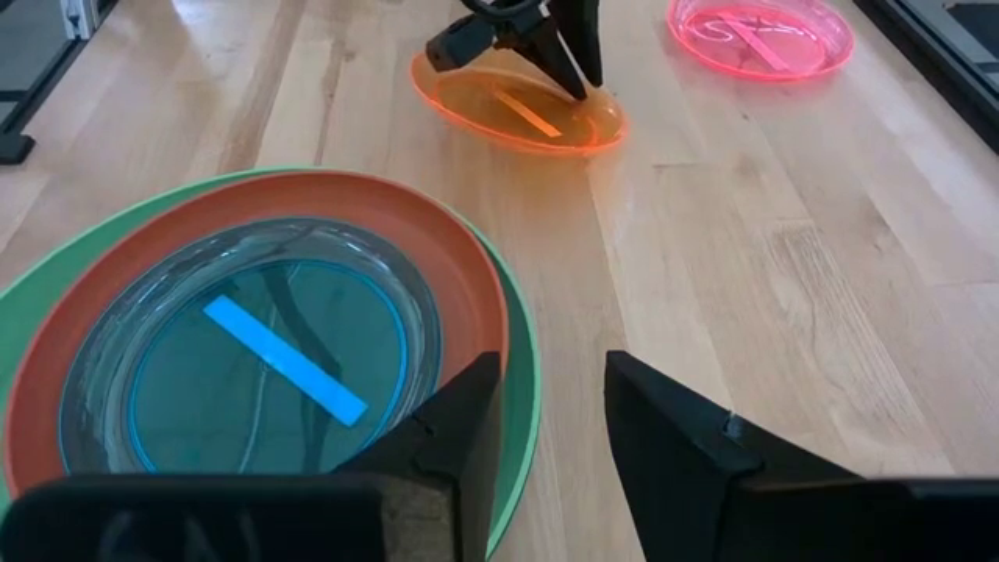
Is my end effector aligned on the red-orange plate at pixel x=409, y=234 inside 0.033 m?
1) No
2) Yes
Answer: 1) No
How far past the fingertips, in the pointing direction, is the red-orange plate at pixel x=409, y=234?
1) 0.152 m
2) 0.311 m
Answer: 1) 0.152 m
